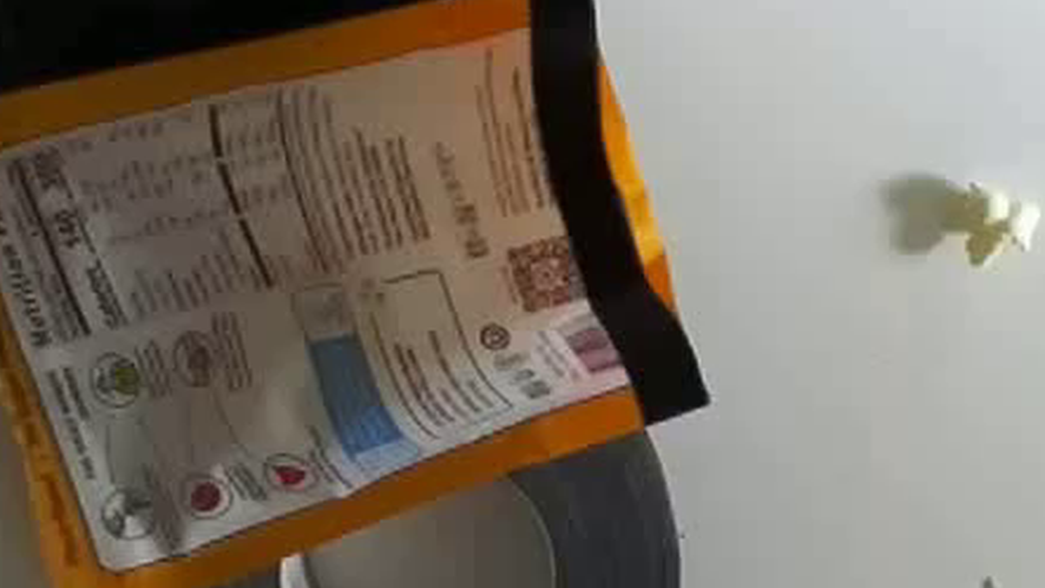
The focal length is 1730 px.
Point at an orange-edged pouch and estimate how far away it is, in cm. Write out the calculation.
Pixel: (298, 237)
Opposite edges: (244, 46), (386, 513)
Size in the image = √((386 - 244)² + (513 - 46)²) = 488 px
Actual size ≈ 13.0 cm
Depth = focal length · actual size / size in the image = 1730 · 13.0 / 488 = 46.1 cm
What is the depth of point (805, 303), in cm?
54.3
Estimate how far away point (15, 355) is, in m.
0.482
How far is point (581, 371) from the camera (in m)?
0.465
